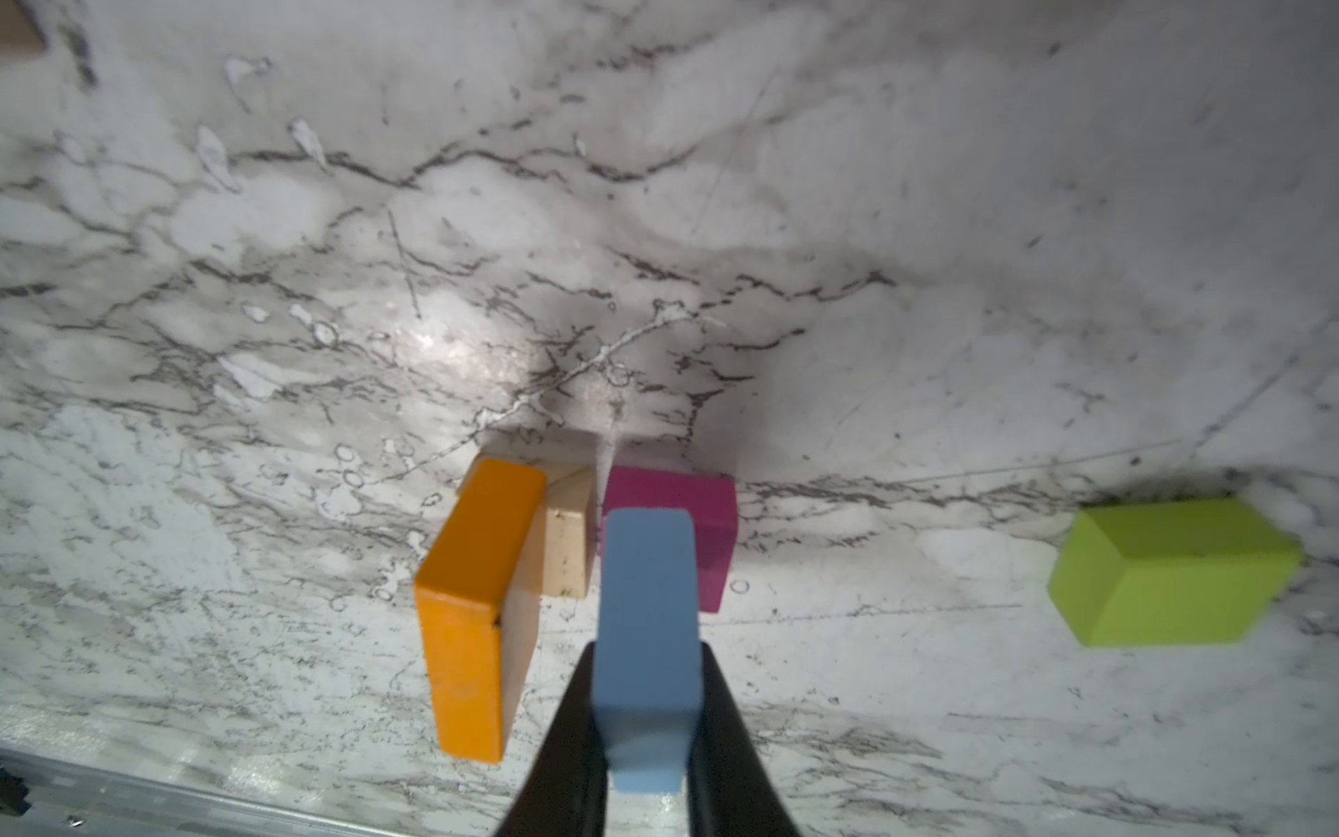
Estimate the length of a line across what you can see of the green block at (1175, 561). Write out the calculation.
Actual span ≈ 3.1 cm
Endpoints: (1173, 502), (1179, 645)
Span in pixels = √((1179 - 1173)² + (645 - 502)²) = 143 px
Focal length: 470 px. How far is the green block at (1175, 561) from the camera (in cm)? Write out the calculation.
Distance from the camera = focal length · actual span / span in pixels = 470 · 3.1 / 143 = 10.2 cm
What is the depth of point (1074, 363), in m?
0.089
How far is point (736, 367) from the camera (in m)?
0.096
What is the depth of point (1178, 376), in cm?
8.9
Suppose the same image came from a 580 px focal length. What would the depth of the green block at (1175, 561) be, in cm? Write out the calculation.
Distance from the camera = focal length · actual span / span in pixels = 580 · 3.1 / 143 = 12.6 cm
